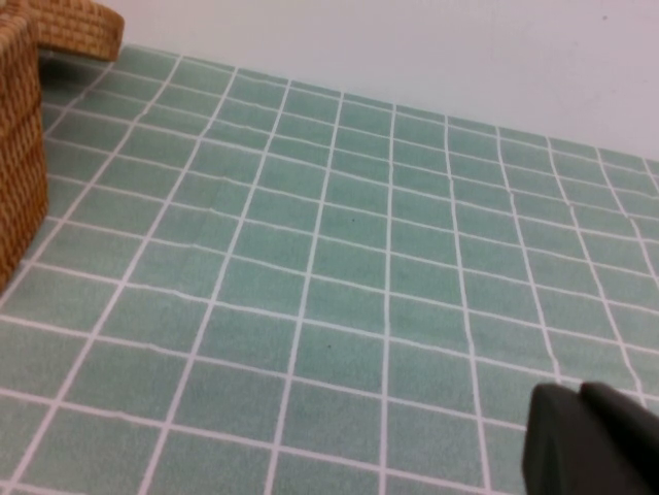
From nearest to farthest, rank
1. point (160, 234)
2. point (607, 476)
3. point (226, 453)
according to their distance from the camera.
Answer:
point (607, 476) < point (226, 453) < point (160, 234)

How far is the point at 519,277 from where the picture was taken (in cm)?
42.4

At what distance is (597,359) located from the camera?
0.380 metres

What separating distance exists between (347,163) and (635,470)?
0.412 m

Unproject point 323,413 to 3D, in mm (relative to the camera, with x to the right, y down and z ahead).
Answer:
(-2, 74, 306)

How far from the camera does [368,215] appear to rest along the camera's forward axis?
1.443ft

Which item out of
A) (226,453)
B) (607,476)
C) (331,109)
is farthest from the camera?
(331,109)

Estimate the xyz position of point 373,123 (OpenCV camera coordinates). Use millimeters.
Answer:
(40, -120, 543)

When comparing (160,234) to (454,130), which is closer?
(160,234)

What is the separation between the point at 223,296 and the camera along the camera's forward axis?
1.146 feet

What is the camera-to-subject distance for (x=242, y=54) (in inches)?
21.80

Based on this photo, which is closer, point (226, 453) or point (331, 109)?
point (226, 453)

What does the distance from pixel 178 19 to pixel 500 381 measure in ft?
1.312

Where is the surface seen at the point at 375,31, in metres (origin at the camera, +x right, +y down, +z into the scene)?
(0.041, -0.195, 0.534)

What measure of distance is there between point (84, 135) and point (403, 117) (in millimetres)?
272

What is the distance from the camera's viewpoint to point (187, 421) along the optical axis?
0.939 feet

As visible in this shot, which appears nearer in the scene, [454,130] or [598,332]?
[598,332]

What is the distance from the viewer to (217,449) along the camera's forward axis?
279mm

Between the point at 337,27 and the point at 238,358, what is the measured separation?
0.332m

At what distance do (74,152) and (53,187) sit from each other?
0.041 metres

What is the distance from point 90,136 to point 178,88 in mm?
104

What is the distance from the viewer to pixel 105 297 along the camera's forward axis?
0.330 metres

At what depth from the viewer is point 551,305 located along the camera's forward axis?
410 mm
